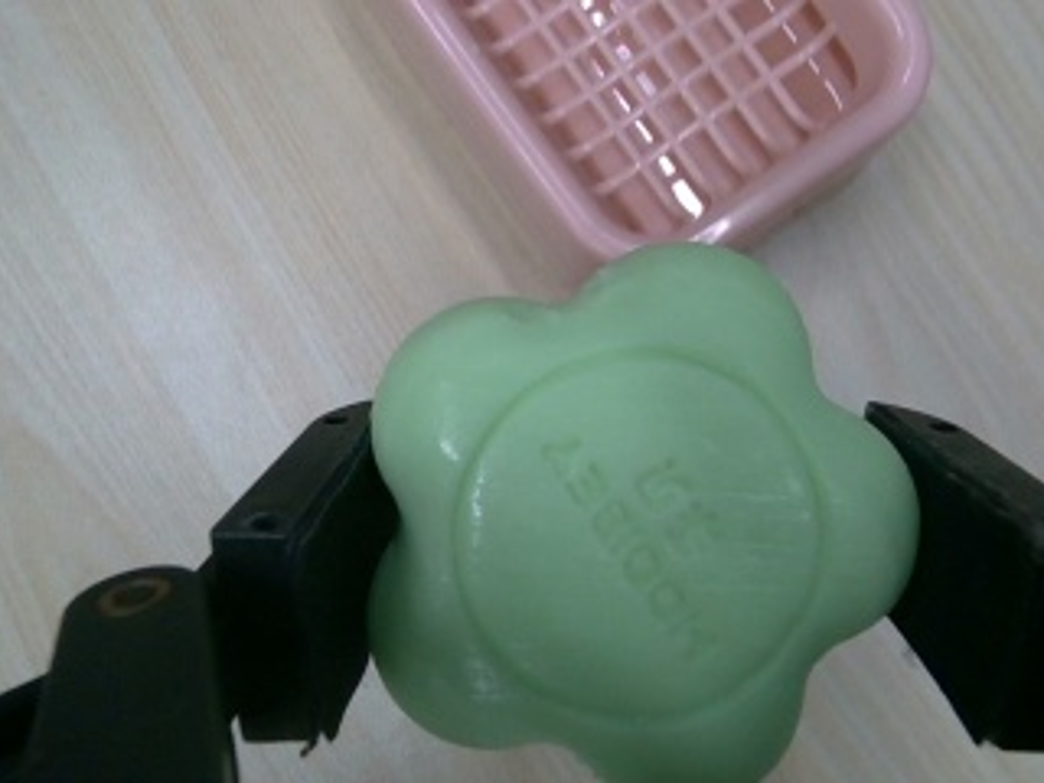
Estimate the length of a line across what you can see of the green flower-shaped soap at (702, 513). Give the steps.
Actual size: about 5.7 cm
Opposite edges: (404, 509), (916, 517)
Apparent size = sqrt((916 - 404)^2 + (517 - 509)^2) = 512 px
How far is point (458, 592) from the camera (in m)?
0.072
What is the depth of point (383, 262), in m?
0.169
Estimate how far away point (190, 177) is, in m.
0.169
